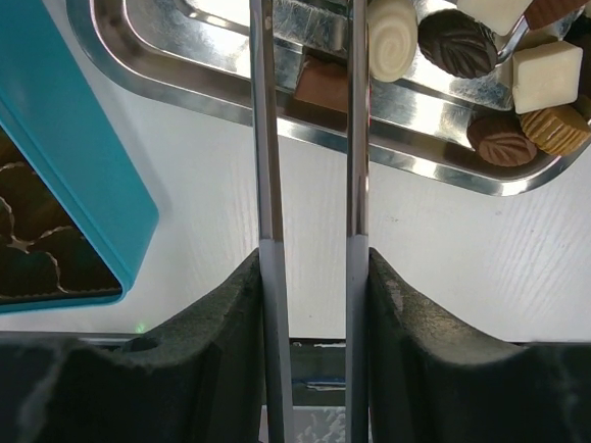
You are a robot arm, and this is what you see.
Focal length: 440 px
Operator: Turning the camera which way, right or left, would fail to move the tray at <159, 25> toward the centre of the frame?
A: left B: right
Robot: B
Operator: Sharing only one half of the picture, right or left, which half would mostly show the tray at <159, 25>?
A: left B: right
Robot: A
